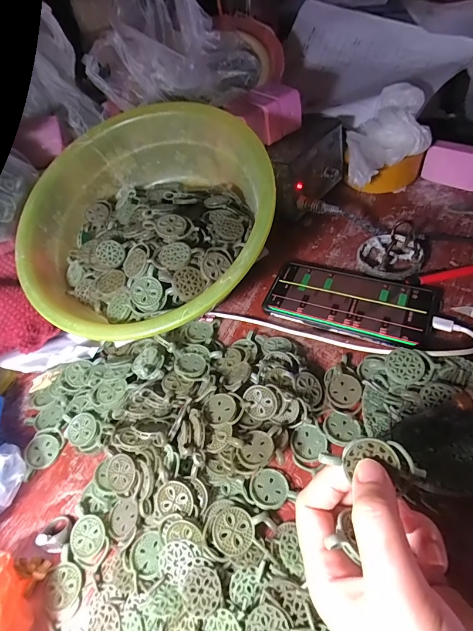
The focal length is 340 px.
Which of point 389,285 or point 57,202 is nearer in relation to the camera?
point 389,285

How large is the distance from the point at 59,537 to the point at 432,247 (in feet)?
1.52

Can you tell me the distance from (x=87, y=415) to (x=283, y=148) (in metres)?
0.37

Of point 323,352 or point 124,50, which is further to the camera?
point 124,50

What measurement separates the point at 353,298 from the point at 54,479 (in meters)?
0.33

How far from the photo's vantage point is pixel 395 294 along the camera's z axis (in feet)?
1.18

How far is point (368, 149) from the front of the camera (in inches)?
17.32

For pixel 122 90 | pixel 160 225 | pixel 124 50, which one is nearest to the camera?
pixel 160 225

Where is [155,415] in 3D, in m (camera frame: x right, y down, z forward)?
(-0.072, 0.089, 0.307)

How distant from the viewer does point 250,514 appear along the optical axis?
0.25 metres

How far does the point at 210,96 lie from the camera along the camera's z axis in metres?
0.52

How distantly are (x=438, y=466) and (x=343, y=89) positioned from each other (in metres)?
0.57

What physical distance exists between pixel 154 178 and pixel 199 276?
0.703 ft

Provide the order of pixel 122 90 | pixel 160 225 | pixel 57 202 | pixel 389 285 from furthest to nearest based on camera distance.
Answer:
1. pixel 122 90
2. pixel 57 202
3. pixel 389 285
4. pixel 160 225

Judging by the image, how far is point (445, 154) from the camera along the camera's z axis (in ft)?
1.45

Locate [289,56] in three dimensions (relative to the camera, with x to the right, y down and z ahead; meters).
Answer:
(0.091, -0.443, 0.590)

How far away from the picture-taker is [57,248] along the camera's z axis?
39.8 cm

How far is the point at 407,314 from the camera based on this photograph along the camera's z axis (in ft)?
1.10

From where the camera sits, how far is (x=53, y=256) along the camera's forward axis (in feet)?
1.28

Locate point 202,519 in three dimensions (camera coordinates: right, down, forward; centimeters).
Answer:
(-2.5, 15.0, 25.4)

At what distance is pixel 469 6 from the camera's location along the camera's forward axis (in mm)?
472

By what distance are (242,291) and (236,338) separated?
0.07 metres

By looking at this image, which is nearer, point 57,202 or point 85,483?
point 85,483
